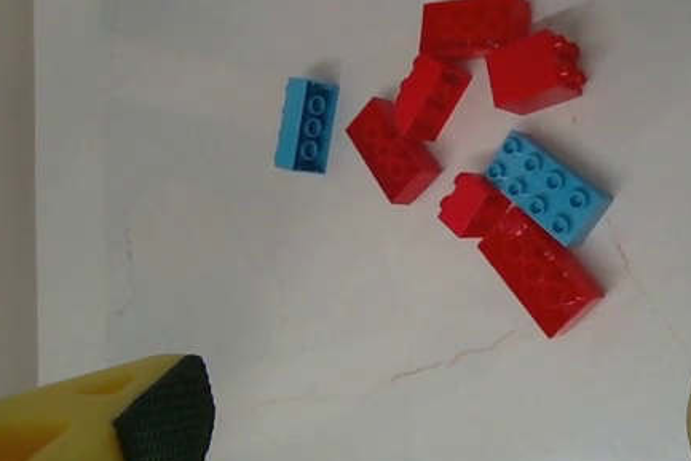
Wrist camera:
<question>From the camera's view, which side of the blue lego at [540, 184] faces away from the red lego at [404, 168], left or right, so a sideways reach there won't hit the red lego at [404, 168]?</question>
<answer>Right.</answer>
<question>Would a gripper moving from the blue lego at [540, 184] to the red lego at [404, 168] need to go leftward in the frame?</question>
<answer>Yes.</answer>
